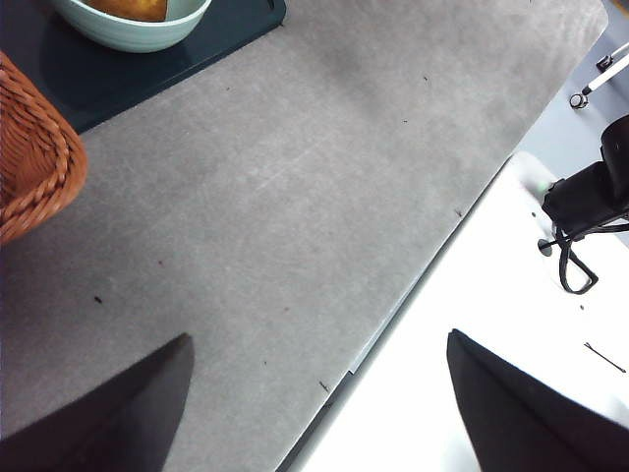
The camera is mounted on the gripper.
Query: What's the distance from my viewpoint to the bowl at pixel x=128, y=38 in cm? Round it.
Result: 30
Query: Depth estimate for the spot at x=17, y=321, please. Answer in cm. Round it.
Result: 25
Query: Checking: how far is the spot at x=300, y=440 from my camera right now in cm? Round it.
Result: 30
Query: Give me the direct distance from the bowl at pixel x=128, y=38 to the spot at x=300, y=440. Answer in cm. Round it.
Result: 29
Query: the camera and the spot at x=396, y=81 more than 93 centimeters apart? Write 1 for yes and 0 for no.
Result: 0
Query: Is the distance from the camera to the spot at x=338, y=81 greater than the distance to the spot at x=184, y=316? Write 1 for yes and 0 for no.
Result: 1
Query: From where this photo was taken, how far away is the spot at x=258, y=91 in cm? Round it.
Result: 39
